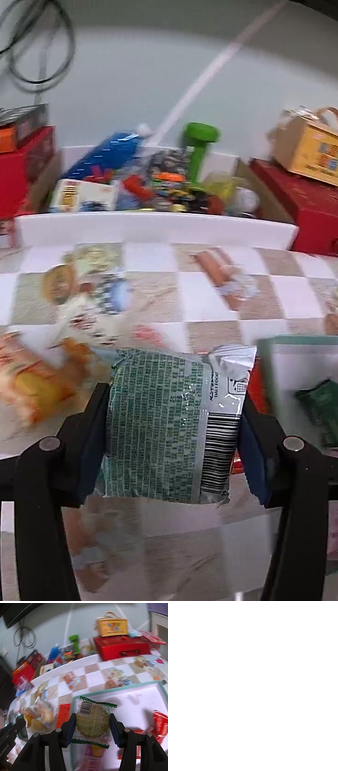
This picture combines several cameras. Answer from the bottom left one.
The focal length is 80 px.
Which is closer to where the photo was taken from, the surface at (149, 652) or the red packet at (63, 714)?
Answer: That's the red packet at (63, 714).
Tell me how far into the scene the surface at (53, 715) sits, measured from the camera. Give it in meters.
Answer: Roughly 0.257 m from the viewpoint.
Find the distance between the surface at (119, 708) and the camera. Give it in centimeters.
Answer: That's 20.1 cm.
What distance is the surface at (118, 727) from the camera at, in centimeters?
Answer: The surface at (118, 727) sits about 7.3 cm away.
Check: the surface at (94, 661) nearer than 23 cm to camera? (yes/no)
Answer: No.
